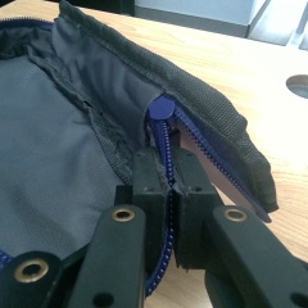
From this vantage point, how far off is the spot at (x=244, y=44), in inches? 16 in
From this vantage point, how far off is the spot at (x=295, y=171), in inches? 10 in
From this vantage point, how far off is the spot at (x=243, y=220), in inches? 3 in
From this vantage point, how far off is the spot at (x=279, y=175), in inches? 10 in
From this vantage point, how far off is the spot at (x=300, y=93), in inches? 13 in
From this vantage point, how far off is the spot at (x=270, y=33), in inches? 68 in
